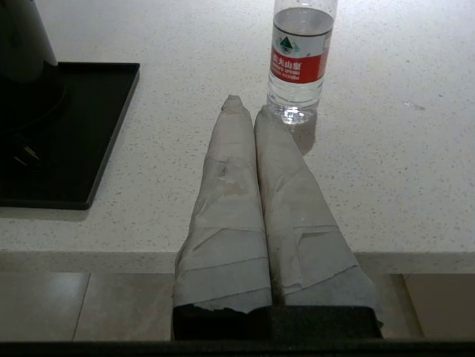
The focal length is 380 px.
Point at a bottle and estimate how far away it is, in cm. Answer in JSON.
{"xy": [305, 7], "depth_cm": 35.4}
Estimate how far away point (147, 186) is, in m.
0.387
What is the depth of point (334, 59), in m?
0.545
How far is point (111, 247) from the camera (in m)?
0.340
